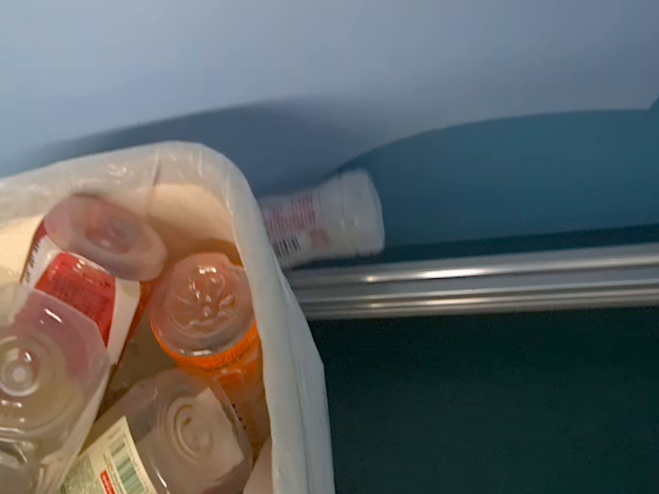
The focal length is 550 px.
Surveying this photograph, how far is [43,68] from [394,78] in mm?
235

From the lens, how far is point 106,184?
0.283m

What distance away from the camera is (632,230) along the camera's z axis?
1.613 feet

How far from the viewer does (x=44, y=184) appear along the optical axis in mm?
280

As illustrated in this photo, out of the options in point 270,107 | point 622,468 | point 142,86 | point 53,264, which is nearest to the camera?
point 53,264

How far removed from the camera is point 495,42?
1.183ft

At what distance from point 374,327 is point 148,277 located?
299 millimetres

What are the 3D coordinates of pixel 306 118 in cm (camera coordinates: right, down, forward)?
(-1.8, -8.5, 39.6)

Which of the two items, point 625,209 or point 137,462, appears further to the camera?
point 625,209

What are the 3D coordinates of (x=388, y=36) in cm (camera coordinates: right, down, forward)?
(3.2, -11.8, 35.2)

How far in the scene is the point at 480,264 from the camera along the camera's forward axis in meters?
0.467

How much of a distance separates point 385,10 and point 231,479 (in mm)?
253

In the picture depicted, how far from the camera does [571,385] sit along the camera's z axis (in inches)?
19.58

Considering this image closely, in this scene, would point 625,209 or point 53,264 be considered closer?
point 53,264

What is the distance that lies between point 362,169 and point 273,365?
252 mm

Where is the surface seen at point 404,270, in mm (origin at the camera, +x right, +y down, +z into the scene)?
(53, 17, 472)

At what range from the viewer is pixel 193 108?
0.381 metres

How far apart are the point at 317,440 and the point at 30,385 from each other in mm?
129

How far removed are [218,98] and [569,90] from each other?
0.217 metres

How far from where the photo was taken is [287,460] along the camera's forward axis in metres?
0.187

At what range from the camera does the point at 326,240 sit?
0.451 metres

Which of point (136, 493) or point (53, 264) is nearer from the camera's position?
point (136, 493)

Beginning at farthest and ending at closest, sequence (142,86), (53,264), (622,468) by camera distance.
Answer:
(622,468) → (142,86) → (53,264)
